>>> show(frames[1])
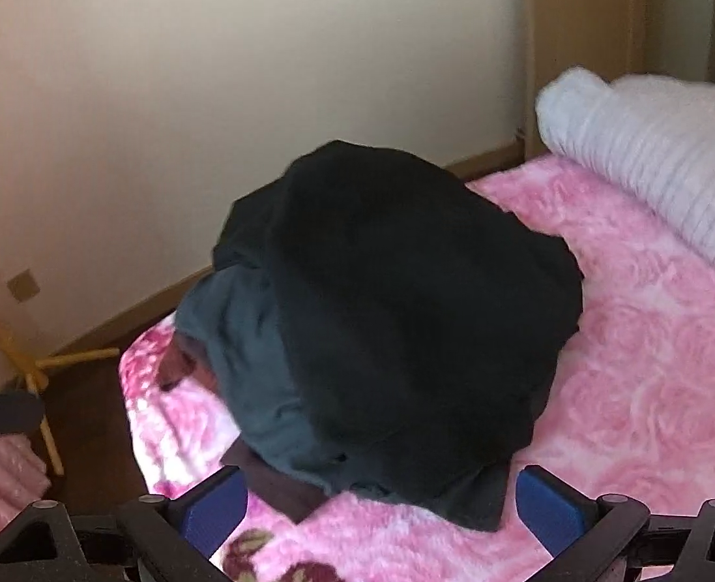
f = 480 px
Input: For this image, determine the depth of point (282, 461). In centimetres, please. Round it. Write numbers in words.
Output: Forty-two centimetres
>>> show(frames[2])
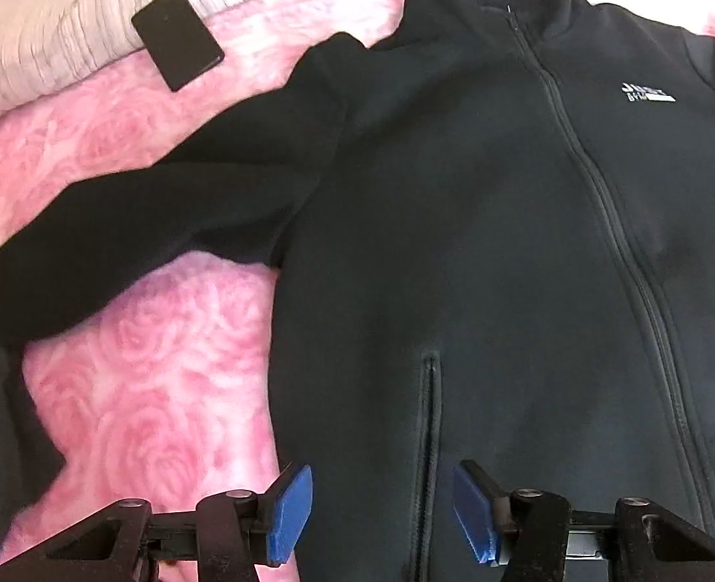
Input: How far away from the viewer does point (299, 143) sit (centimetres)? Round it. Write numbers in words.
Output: Forty centimetres
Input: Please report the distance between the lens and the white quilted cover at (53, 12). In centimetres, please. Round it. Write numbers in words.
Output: Fifty-one centimetres
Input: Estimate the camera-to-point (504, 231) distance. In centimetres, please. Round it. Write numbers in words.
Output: Thirty-three centimetres
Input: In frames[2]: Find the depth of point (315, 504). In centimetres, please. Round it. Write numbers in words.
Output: Twenty-seven centimetres
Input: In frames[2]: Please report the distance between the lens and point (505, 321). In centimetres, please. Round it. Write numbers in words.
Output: Thirty centimetres
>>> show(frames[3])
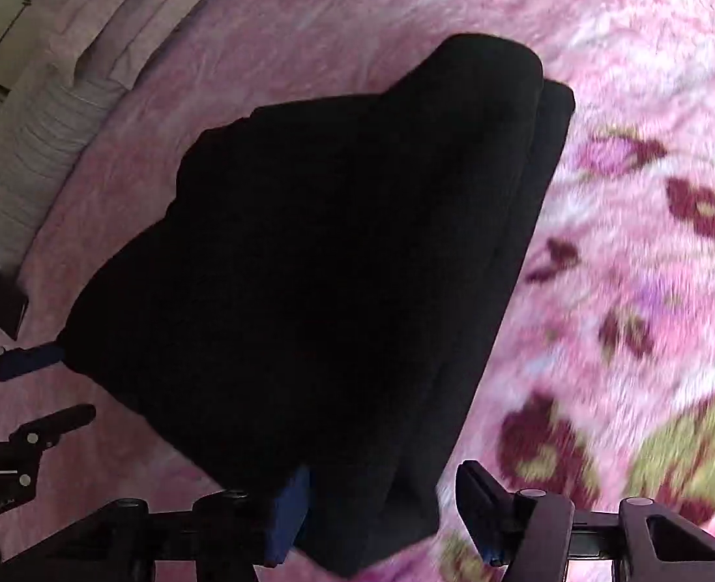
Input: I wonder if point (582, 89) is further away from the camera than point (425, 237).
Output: Yes
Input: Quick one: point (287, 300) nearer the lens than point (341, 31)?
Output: Yes
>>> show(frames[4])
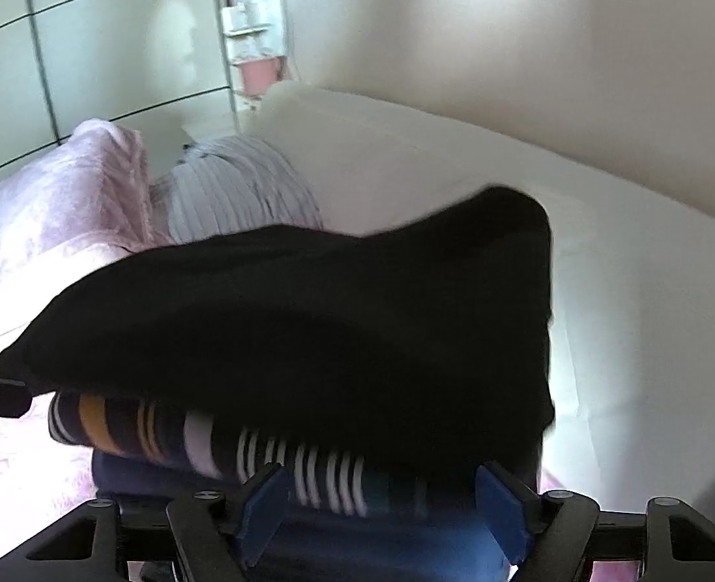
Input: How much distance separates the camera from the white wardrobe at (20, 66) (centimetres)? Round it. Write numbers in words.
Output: One hundred forty-seven centimetres
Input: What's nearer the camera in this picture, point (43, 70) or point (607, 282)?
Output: Point (607, 282)
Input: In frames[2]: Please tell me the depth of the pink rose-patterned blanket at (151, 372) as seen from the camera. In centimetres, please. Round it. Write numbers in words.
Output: Thirty-four centimetres
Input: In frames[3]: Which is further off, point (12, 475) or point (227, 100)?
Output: Point (227, 100)
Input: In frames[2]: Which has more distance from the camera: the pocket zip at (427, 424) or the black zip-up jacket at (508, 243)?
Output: The black zip-up jacket
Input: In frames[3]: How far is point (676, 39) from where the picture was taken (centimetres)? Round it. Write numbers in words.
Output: Twenty-two centimetres
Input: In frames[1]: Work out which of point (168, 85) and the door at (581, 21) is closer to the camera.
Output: Point (168, 85)
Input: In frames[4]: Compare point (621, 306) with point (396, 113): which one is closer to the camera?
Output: Point (621, 306)
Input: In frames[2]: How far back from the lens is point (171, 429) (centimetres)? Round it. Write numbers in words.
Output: Thirty-two centimetres
